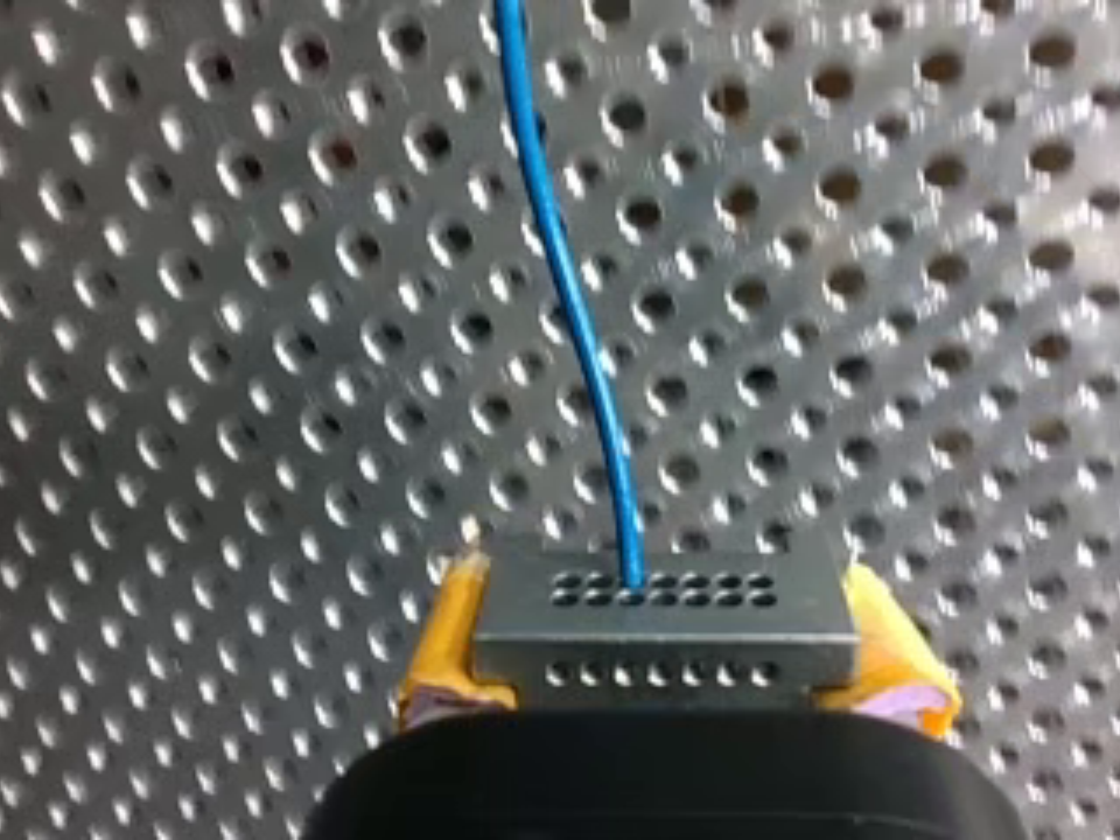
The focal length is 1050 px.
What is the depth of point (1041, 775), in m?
0.271
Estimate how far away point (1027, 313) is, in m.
0.218
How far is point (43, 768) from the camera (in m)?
0.295
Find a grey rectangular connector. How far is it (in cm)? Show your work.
Position in the image: (729, 638)
Endpoints: (477, 623), (852, 623)
Span in the image = 852 - 477 = 375 px
Physical span: about 4.0 cm
Distance from the camera = focal length * physical span / span in the image = 1050 * 4.0 / 375 = 11.2 cm
